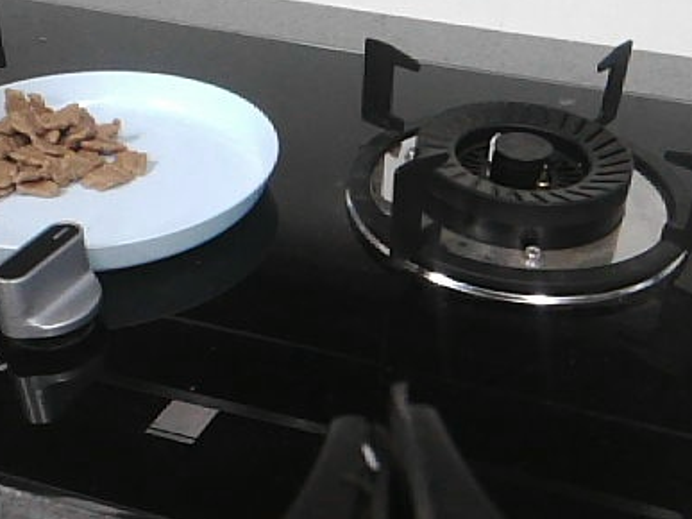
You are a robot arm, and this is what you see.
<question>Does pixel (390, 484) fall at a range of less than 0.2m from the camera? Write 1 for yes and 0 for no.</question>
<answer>1</answer>
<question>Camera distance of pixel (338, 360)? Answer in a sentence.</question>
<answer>Measured from the camera, pixel (338, 360) is 0.356m away.</answer>
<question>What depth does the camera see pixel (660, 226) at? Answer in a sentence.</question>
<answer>The range from the camera to pixel (660, 226) is 0.434m.</answer>
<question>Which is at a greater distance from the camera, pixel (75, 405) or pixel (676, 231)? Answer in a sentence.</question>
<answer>Out of pixel (75, 405) and pixel (676, 231), the one further from the camera is pixel (676, 231).</answer>
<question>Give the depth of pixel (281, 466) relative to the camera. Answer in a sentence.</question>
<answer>Seen from the camera, pixel (281, 466) lies at a depth of 0.310m.</answer>
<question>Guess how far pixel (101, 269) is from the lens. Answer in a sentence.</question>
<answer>Measured from the camera, pixel (101, 269) is 0.384m away.</answer>
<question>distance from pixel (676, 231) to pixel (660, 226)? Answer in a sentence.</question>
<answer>The actual distance between pixel (676, 231) and pixel (660, 226) is close to 0.025m.</answer>
